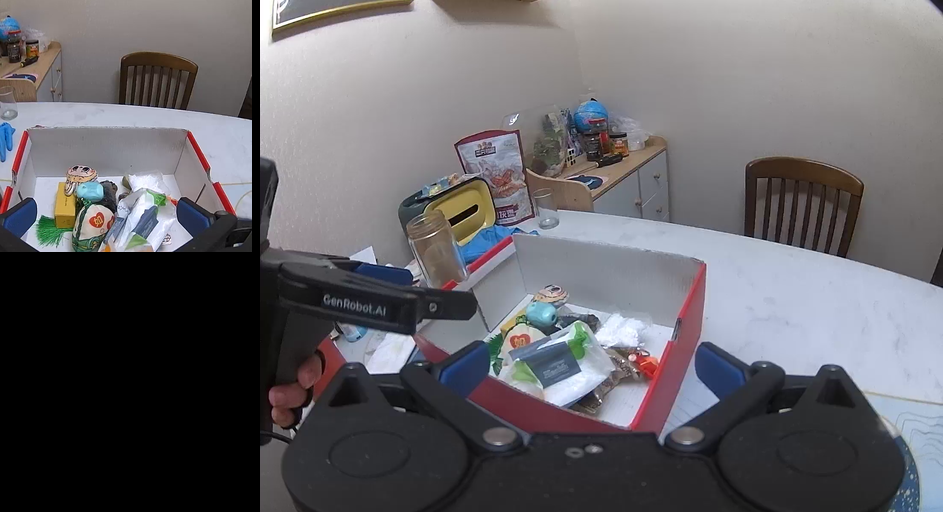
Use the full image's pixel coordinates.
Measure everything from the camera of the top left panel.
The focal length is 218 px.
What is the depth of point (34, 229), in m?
0.308
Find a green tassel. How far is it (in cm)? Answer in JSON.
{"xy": [48, 229], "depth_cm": 31.0}
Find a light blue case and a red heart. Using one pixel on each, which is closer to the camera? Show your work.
Light blue case: pixel (90, 191), depth ≈ 30.2 cm
Red heart: pixel (97, 219), depth ≈ 27.0 cm
Depths: 27.0 < 30.2
Closer to the camera: red heart
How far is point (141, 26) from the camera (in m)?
1.052
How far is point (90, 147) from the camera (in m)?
0.369
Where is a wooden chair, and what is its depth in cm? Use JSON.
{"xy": [160, 81], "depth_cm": 121.7}
